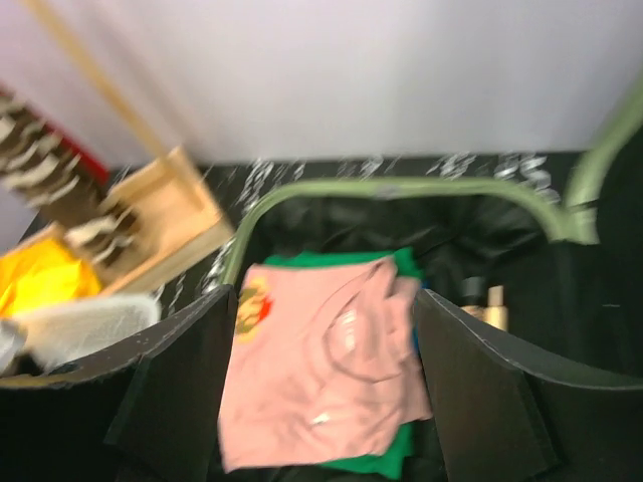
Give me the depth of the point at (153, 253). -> 684 mm
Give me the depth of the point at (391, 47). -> 521 mm
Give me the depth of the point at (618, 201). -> 385 mm
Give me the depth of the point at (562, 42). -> 474 mm
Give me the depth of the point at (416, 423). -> 428 mm
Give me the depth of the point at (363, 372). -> 433 mm
